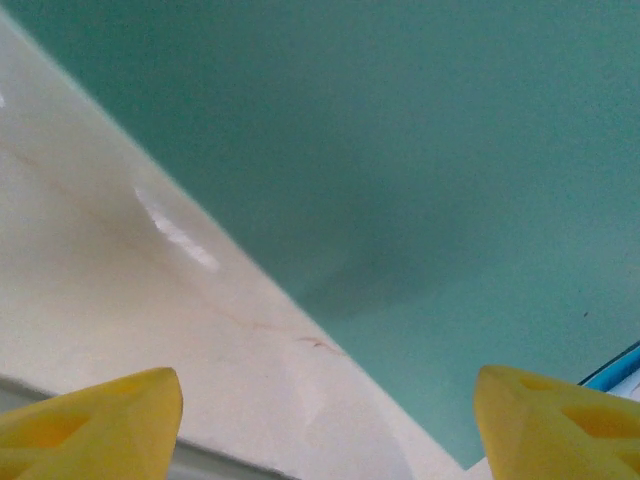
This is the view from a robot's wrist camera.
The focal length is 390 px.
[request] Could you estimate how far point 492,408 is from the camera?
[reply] 0.085m.
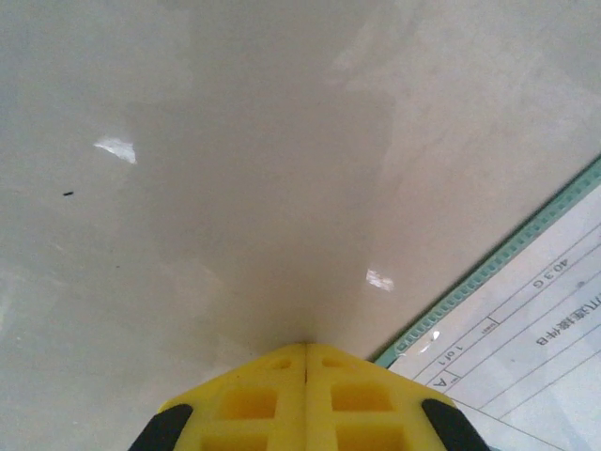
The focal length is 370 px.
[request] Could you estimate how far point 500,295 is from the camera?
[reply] 0.088m.
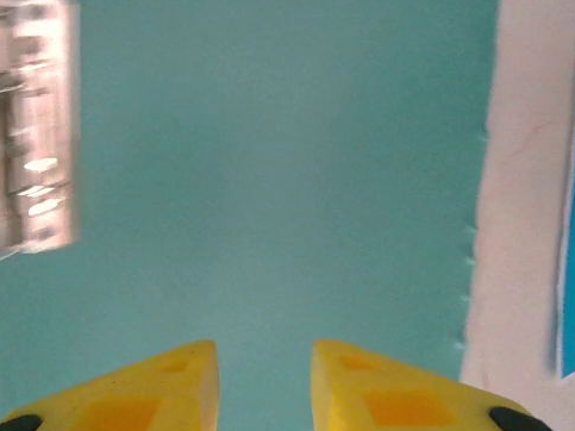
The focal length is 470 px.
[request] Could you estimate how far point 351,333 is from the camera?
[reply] 0.245m.
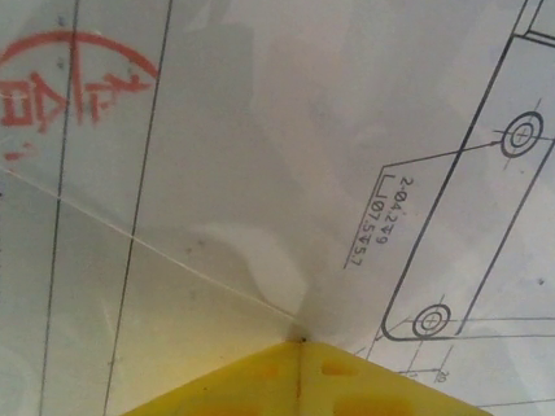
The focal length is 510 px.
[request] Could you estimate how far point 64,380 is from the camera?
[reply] 0.080m.
